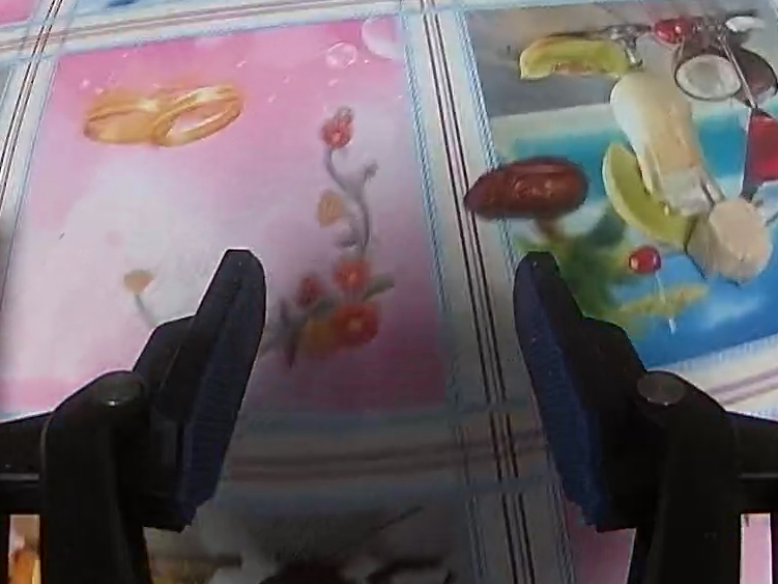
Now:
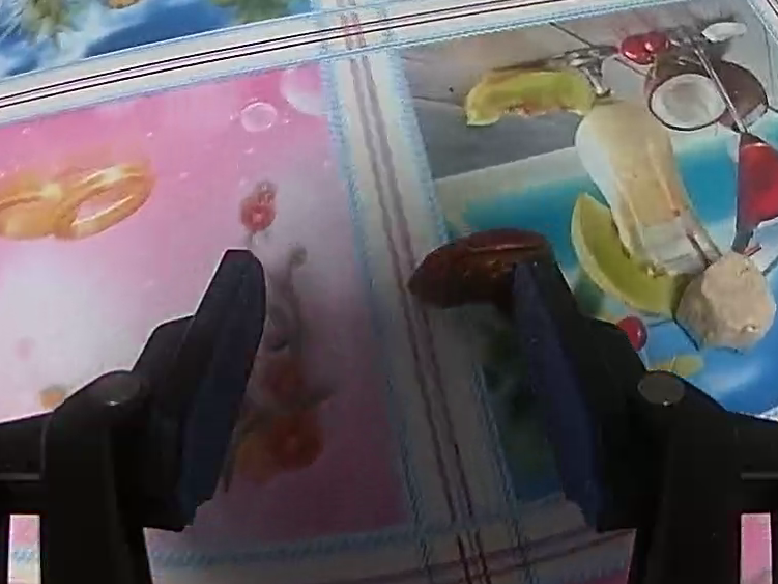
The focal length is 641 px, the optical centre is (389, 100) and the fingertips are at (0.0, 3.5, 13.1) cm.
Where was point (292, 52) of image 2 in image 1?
[372, 6]
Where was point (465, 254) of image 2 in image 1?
[511, 178]
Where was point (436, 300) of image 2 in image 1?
[485, 213]
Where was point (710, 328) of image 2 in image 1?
[715, 257]
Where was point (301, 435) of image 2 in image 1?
[362, 318]
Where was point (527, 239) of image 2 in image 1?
[566, 167]
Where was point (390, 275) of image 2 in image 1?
[447, 190]
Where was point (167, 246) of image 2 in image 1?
[253, 156]
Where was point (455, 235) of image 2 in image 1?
[504, 161]
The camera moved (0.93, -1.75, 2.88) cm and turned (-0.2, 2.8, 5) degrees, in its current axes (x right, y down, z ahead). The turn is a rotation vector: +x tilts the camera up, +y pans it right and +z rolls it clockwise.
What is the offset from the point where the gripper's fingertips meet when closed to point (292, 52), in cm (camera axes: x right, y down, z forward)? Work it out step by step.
Same point in image 1: (372, 6)
Lens distortion: small
With the camera's turn undone = (372, 6) rotated by (0.2, -2.8, -5) degrees = (332, 7)
Parallax in y = 7 - 52 = -45 px
Pixels from centre = 7 - 100 = -93 px
Depth = (focal length * move down - pixels from centre * move ahead) / parallax = (641 * (-1.75) - (-93) * 2.88) / (-45) = (-1121.75 - (-267.84)) / (-45) = -853.91 / (-45) = 19.0 cm
Right of the camera = (x - centre x) * depth / focal length = (292 - 389) * 19.0 / 641 = -2.9 cm
Down from the camera = (y - centre y) * depth / focal length = (52 - 100) * 19.0 / 641 = -1.4 cm
Offset = (right, down, depth) - fingertips = (-2.9, -1.4, 19.0) - (0.0, 3.5, 13.1) = (-2.9, -4.9, 5.9) cm
Would closing now pinch that exact spot? no
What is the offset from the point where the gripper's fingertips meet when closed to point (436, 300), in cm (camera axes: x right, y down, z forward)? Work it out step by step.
Same point in image 1: (485, 213)
Lens distortion: small
With the camera's turn undone = (485, 213) rotated by (0.2, -2.8, -5) degrees = (462, 203)
Parallax in y = 203 - 300 = -97 px
Pixels from centre = 203 - 100 = 103 px
Depth = (focal length * move down - pixels from centre * move ahead) / parallax = (641 * (-1.75) - 103 * 2.88) / (-97) = (-1121.75 - 296.64) / (-97) = -1418.39 / (-97) = 14.6 cm
Right of the camera = (x - centre x) * depth / focal length = (436 - 389) * 14.6 / 641 = 1.1 cm
Down from the camera = (y - centre y) * depth / focal length = (300 - 100) * 14.6 / 641 = 4.6 cm
Offset = (right, down, depth) - fingertips = (1.1, 4.6, 14.6) - (0.0, 3.5, 13.1) = (1.1, 1.1, 1.5) cm
Would closing now pinch that exact spot? maybe
